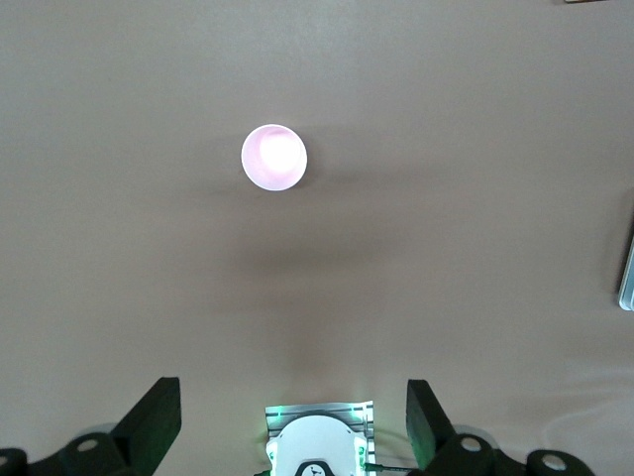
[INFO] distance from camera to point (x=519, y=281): 0.604 m
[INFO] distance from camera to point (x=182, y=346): 0.641 m
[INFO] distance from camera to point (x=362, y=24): 0.466 m
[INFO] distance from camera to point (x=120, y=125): 0.506 m
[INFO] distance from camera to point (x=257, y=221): 0.561 m
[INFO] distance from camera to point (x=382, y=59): 0.481 m
